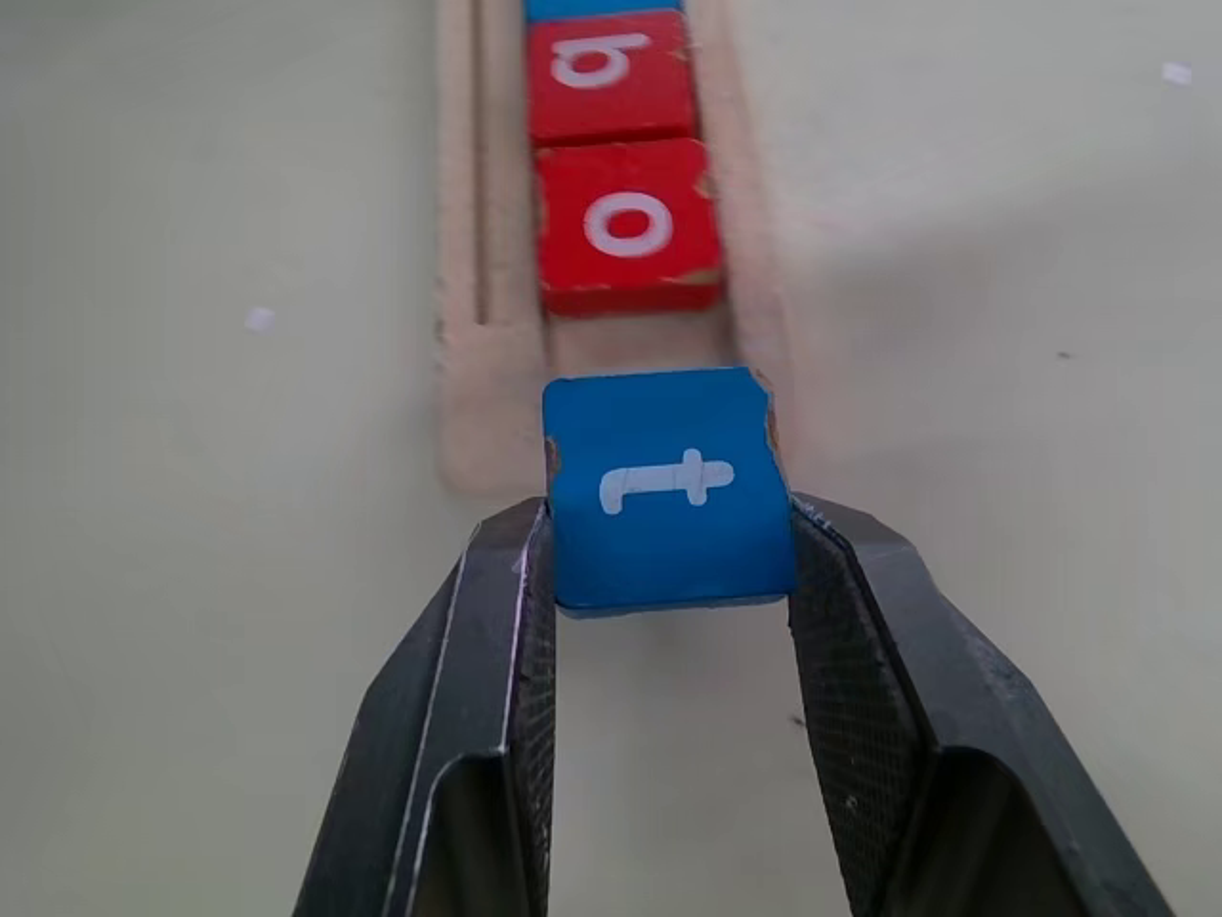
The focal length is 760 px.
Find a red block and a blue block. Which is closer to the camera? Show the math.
Red block: at (608, 75), depth ≈ 14.3 cm
Blue block: at (669, 495), depth ≈ 9.6 cm
Depths: 9.6 < 14.3
Closer: blue block
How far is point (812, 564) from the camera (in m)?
0.08
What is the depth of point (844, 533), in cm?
8.0
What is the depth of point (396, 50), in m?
0.16
